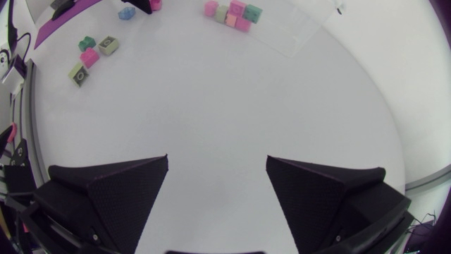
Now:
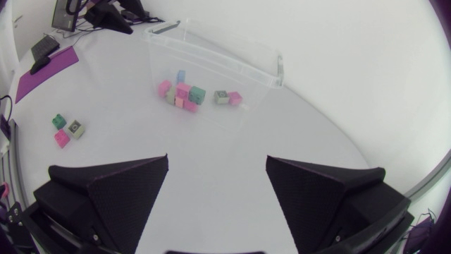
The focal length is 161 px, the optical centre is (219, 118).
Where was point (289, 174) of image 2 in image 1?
on the gripper
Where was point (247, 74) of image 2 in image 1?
out of view
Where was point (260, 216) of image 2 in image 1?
[315, 147]
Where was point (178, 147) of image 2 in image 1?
[231, 61]
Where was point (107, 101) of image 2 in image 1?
[146, 19]
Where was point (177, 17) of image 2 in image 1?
out of view
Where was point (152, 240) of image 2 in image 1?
[195, 165]
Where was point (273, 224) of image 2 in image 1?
[326, 159]
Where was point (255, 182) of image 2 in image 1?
[310, 109]
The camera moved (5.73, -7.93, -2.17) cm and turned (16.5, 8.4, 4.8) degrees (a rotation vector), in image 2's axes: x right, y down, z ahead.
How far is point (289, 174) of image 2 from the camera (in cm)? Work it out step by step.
In image 1: it moves with the camera, so can't triangulate
Estimated depth ~ 7.3 cm
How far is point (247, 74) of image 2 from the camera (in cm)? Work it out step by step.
In image 1: out of view, so can't triangulate
Estimated depth ~ 24.2 cm
